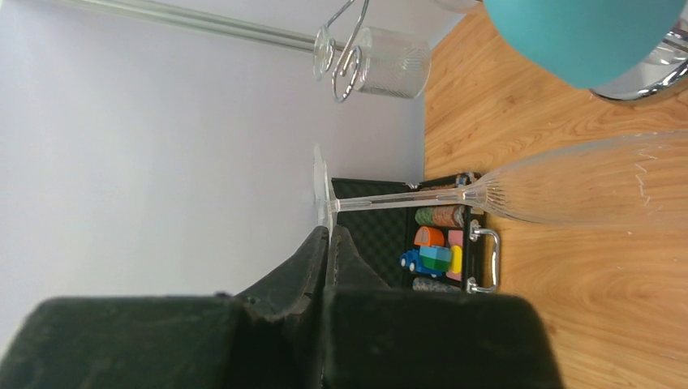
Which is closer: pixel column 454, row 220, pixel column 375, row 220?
Pixel column 454, row 220
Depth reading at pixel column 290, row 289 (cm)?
8.1 cm
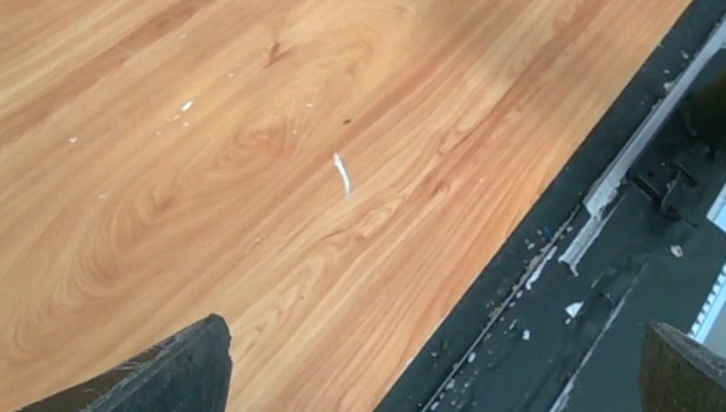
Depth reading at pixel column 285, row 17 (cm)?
52.3 cm
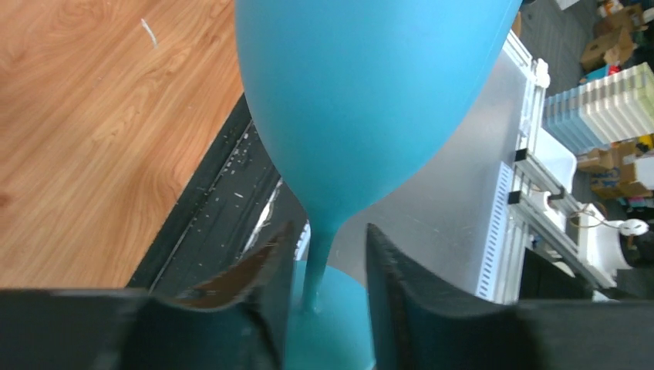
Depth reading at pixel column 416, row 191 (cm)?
53.2 cm
